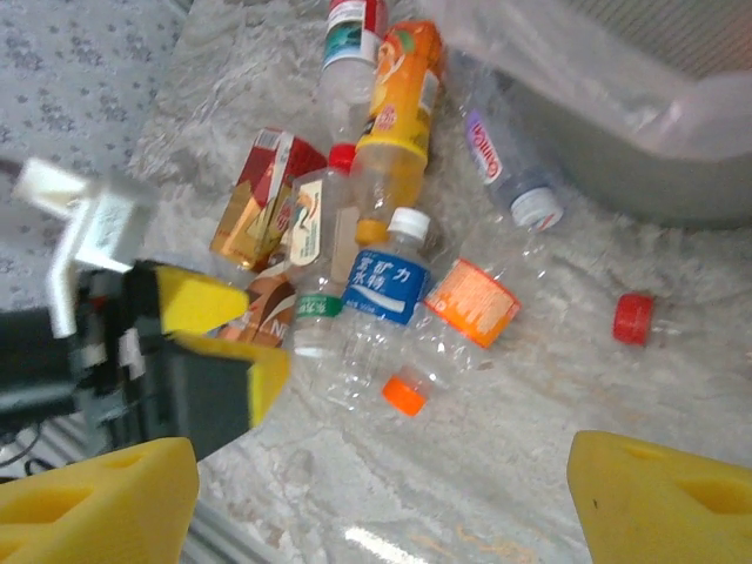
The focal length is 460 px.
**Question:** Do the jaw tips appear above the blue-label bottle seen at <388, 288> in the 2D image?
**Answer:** no

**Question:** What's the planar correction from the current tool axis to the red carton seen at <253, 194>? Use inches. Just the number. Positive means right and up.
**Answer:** [-4.6, -1.5]

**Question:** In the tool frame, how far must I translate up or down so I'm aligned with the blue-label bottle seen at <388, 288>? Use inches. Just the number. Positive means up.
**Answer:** -2.9

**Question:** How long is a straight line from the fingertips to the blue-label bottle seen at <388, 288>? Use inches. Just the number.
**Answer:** 9.5

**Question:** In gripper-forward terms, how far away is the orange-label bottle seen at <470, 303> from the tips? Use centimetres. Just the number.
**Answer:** 19.8

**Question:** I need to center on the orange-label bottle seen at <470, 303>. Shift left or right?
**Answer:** right

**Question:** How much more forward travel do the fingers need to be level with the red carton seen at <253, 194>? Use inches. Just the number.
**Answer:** 14.2

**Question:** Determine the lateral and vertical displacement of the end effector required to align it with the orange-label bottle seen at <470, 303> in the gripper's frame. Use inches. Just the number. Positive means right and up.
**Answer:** [2.4, -2.7]

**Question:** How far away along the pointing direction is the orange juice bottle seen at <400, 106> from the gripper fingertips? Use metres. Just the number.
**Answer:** 0.339

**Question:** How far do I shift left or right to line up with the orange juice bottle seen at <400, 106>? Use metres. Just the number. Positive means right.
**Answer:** 0.019

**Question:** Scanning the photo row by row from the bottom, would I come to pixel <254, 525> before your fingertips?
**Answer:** yes

